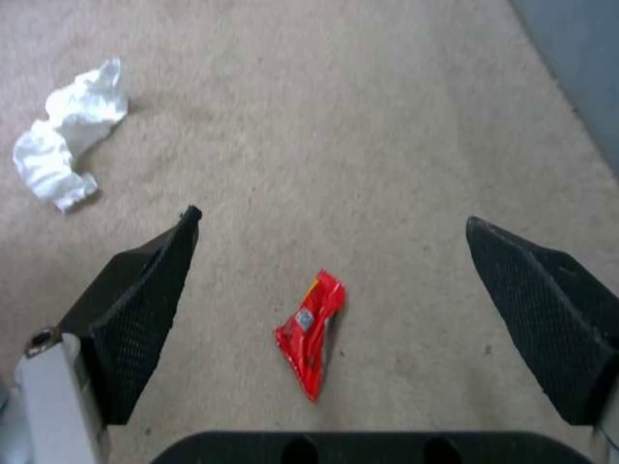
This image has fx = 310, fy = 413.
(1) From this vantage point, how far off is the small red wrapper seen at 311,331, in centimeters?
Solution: 21.9 centimeters.
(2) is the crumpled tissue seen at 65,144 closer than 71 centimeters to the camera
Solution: Yes.
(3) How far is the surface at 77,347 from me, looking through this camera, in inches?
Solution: 2.6 inches.
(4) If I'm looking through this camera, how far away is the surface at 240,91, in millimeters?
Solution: 372 millimeters.
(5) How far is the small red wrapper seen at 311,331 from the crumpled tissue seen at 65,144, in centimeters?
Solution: 30.0 centimeters.
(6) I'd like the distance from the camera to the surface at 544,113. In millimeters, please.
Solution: 326 millimeters.
